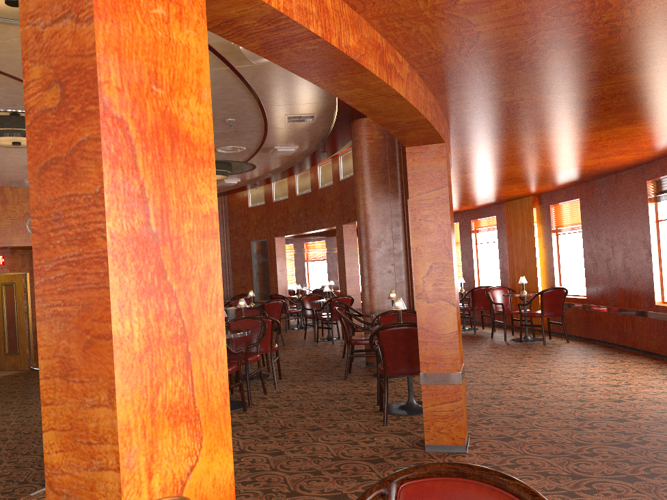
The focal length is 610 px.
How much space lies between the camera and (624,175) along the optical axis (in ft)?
24.8

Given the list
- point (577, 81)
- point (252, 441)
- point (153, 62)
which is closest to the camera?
point (153, 62)

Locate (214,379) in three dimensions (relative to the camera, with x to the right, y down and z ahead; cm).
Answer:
(-29, 32, 147)

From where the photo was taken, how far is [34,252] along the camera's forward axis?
138 cm

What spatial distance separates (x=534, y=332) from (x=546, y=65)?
7.65 meters

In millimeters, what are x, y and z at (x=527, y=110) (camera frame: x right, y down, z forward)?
(1314, -943, 4133)

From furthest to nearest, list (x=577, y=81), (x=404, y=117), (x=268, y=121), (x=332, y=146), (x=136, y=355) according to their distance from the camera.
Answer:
(x=332, y=146) → (x=268, y=121) → (x=577, y=81) → (x=404, y=117) → (x=136, y=355)

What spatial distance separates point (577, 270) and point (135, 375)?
877 centimetres

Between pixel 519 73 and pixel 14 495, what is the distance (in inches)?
192

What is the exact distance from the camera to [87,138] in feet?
4.16

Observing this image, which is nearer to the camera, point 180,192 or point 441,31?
point 180,192

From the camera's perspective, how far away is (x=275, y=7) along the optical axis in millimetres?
1825

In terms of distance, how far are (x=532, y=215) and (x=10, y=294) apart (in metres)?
10.3

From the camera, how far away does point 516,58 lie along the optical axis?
9.95 ft

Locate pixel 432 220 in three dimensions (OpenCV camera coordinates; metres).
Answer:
(0.66, -0.19, 4.05)

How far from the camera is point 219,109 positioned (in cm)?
710

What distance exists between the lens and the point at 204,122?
1.51 meters

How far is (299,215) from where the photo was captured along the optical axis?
41.4ft

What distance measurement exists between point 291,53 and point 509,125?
2.76 metres

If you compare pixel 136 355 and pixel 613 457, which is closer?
pixel 136 355

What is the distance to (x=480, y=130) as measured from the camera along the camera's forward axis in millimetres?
4642

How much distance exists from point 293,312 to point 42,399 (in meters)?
11.6

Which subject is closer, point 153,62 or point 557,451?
point 153,62
